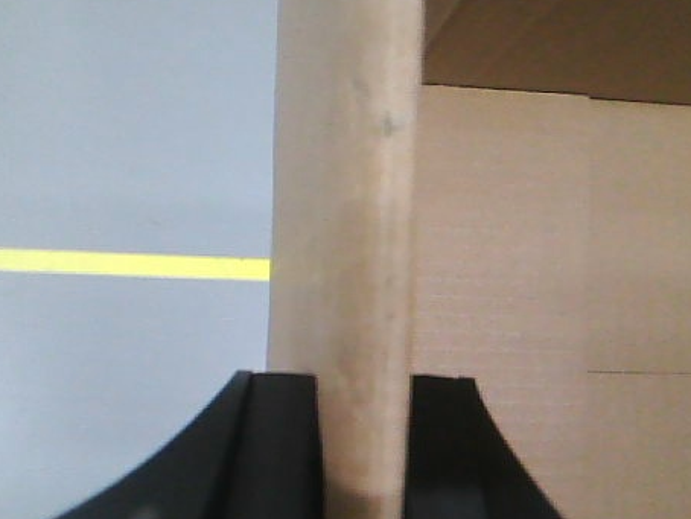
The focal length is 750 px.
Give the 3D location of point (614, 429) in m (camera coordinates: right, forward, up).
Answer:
(0.122, 0.344, -0.077)

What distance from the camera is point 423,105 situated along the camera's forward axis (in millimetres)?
351

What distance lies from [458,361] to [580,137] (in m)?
0.122

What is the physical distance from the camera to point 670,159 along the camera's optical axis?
367 mm

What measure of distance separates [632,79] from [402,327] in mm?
293

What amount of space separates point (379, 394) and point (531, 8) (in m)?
0.221

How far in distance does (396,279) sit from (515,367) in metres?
0.270

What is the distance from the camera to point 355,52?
89 millimetres

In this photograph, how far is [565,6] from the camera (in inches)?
10.56

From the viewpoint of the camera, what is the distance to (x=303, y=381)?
0.103m

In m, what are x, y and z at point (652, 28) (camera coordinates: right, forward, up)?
(0.115, 0.286, 0.087)

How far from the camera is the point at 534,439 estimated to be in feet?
1.104

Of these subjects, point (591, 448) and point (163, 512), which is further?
point (591, 448)

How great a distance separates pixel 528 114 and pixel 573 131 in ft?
0.075

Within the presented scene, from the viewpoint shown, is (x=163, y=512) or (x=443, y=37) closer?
(x=163, y=512)

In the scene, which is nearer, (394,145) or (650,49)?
(394,145)

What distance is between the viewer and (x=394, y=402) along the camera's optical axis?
3.35 inches

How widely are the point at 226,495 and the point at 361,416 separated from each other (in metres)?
0.017

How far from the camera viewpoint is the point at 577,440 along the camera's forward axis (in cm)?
34.0

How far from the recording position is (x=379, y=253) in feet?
0.275

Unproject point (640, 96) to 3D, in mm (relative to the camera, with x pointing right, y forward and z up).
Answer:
(140, 362, 78)
